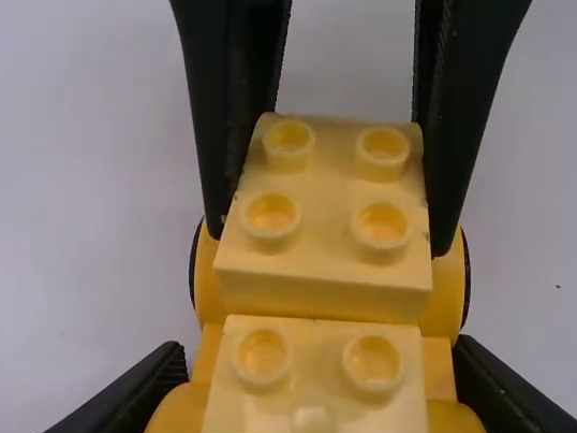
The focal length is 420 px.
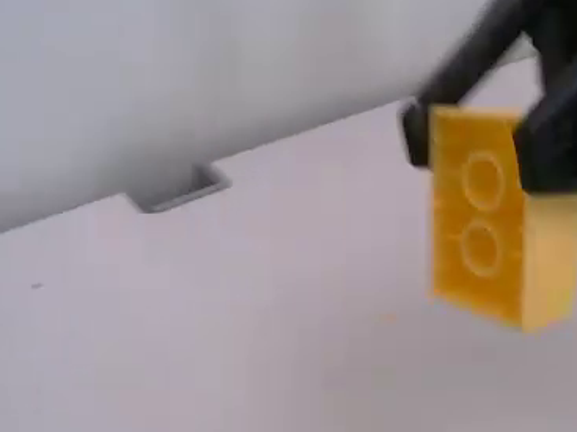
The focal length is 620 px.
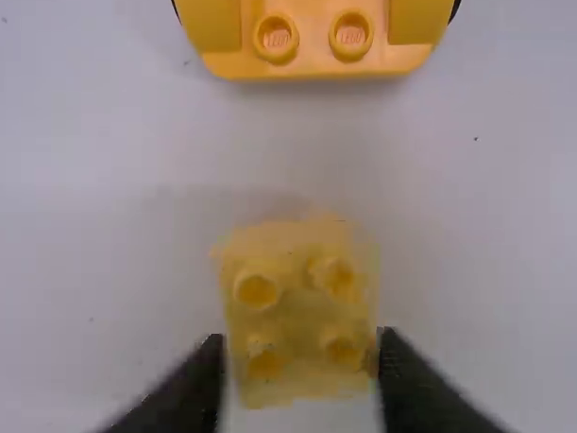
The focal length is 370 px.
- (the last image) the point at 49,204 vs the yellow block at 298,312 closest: the yellow block at 298,312
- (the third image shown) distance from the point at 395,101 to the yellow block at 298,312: 6.2 cm
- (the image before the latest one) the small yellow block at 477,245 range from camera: 13.6 cm
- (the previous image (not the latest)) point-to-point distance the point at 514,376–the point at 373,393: 8.6 cm
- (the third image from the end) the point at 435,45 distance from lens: 8.9 cm
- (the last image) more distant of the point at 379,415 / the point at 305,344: the point at 379,415
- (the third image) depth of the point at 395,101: 9.9 cm
